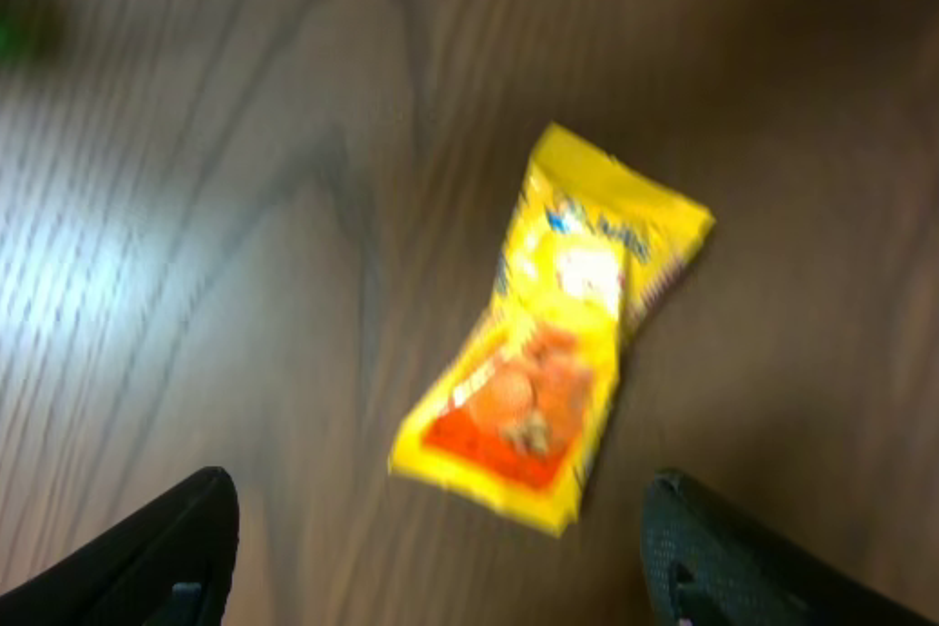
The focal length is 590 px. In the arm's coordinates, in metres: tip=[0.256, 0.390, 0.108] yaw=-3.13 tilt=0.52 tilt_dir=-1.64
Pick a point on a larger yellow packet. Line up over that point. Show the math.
Larger yellow packet: at (503, 427)
Going straight down, the gripper lands at: (418, 429)
Offset right in the image ≈ 0.027 m
Offset up in the image ≈ 0.002 m
Image right, in the arm's axes = (cos(yaw), sin(yaw)) = (cos(-3.13), sin(-3.13)) = (-1.000, -0.012)
Image up, in the arm's axes = (-sin(yaw), cos(yaw)) = (0.012, -1.000)
Move = offset right * image right + offset up * image up = 0.027 * (-1.000, -0.012) + 0.002 * (0.012, -1.000) = (-0.027, -0.002) m
Target = tip + move = (0.256, 0.390) + (-0.027, -0.002) = (0.229, 0.388) m
Length of the move = sqrt((-0.027)^2 + (-0.002)^2) = 0.027 m
Lined up before the move (within 0.02 m)? 0.027 >= 0.02, so no
